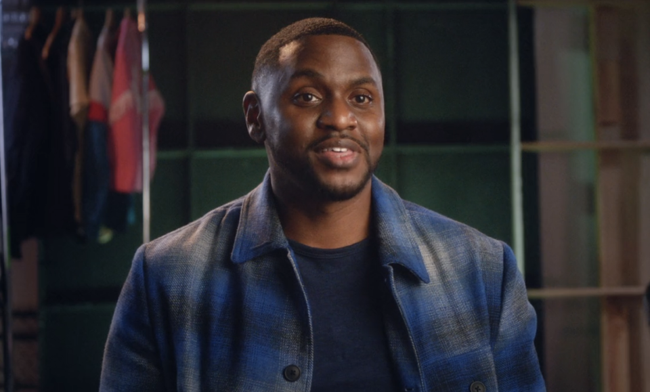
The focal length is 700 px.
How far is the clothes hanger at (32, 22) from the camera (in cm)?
298.2
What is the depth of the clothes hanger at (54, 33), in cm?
298.6
